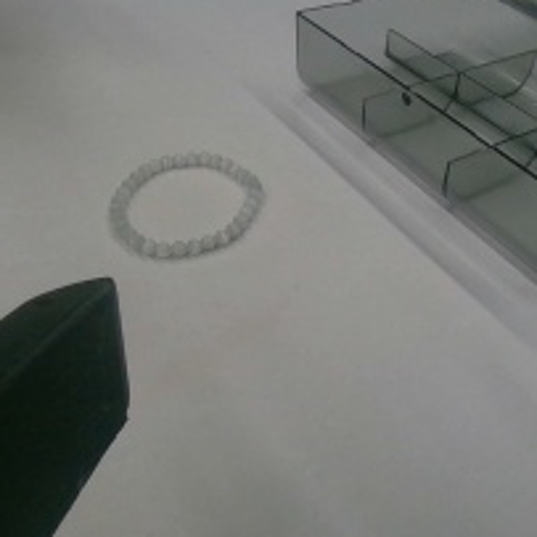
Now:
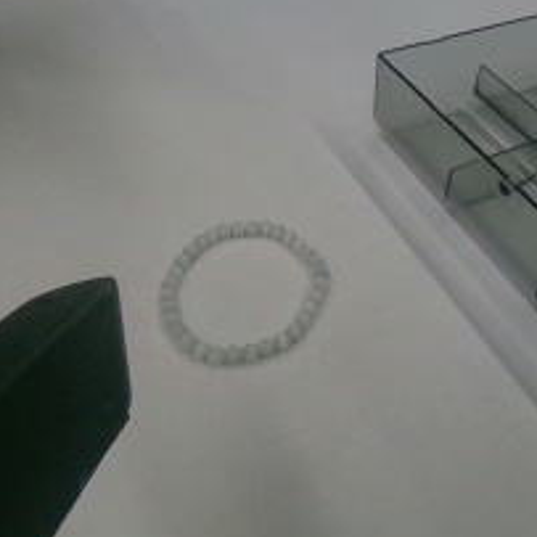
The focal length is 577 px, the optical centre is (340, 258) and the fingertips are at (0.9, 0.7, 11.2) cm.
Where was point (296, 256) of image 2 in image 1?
[233, 178]
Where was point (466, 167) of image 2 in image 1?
[377, 98]
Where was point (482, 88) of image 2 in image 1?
[393, 51]
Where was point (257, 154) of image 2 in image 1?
[194, 107]
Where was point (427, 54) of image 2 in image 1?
[340, 14]
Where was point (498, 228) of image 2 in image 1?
[410, 150]
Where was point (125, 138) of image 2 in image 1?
[71, 99]
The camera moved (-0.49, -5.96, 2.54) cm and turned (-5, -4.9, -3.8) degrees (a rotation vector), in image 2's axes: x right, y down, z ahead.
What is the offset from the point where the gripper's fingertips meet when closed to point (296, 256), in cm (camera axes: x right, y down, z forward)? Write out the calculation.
In image 1: (233, 178)
Lens distortion: small
Without the rotation = (233, 178) rotated by (5, 4.9, 3.8) degrees = (289, 122)
Shift in y = 122 - 256 = -134 px
Pixels from centre = 122 - 258 = -136 px
Depth = (focal length · move down - pixels from centre · move ahead) / shift = (577 · (-5.96) - (-136) · 2.54) / (-134) = (-3438.92 - (-345.44)) / (-134) = -3093.48 / (-134) = 23.1 cm
Right of the camera = (x - centre x) · depth / focal length = (296 - 340) · 23.1 / 577 = -1.8 cm
Down from the camera = (y - centre y) · depth / focal length = (256 - 258) · 23.1 / 577 = -0.1 cm
From the fingertips = (right, down, depth) - fingertips = (-1.8, -0.1, 23.1) - (0.9, 0.7, 11.2) = (-2.7, -0.8, 11.9) cm
Between the fingers? no
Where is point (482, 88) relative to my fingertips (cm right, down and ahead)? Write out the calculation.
In image 1: (393, 51)
Lens distortion: small
Without the rotation = (393, 51) rotated by (5, 4.9, 3.8) degrees = (462, -5)
Shift in y = -5 - 88 = -93 px
Pixels from centre = -5 - 258 = -263 px
Depth = (focal length · move down - pixels from centre · move ahead) / shift = (577 · (-5.96) - (-263) · 2.54) / (-93) = (-3438.92 - (-668.02)) / (-93) = -2770.9 / (-93) = 29.8 cm
Right of the camera = (x - centre x) · depth / focal length = (482 - 340) · 29.8 / 577 = 7.3 cm
Down from the camera = (y - centre y) · depth / focal length = (88 - 258) · 29.8 / 577 = -8.8 cm
From the fingertips = (right, down, depth) - fingertips = (7.3, -8.8, 29.8) - (0.9, 0.7, 11.2) = (6.4, -9.5, 18.6) cm
Between the fingers? no
